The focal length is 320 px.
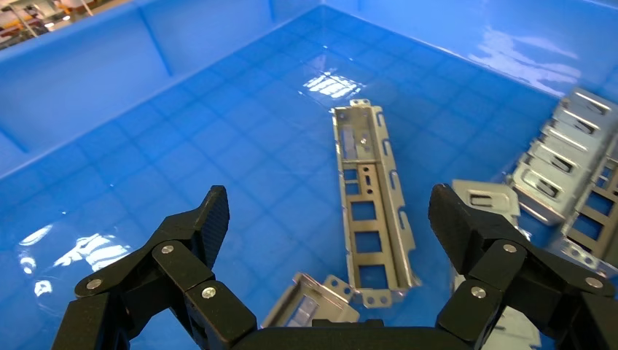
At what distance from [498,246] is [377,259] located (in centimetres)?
8.2

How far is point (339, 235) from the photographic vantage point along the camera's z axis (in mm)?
195

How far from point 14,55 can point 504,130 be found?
33.9 cm

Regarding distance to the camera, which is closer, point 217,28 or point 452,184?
point 452,184

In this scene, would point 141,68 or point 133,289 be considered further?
point 141,68

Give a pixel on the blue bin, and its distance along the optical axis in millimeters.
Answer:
(73, 87), 235 millimeters

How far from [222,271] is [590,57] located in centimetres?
28.8

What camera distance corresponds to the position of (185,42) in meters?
0.28

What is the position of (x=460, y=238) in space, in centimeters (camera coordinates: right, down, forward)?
(6.2, 2.5, 13.0)

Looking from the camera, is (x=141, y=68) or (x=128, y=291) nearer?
(x=128, y=291)

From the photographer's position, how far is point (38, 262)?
0.647 ft

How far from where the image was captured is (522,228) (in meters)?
0.19

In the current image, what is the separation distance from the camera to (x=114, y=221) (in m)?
0.21

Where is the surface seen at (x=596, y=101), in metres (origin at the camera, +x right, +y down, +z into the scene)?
(0.203, -0.055, 0.223)

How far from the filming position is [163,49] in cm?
26.5

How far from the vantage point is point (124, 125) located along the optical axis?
0.861 feet

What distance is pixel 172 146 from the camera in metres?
0.25

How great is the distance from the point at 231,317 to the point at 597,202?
225 millimetres
